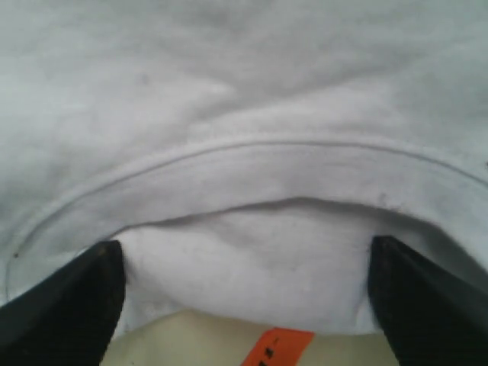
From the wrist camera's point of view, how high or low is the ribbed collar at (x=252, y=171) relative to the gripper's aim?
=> Up by 3.3 cm.
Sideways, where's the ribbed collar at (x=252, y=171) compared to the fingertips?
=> Right by 0.1 cm.
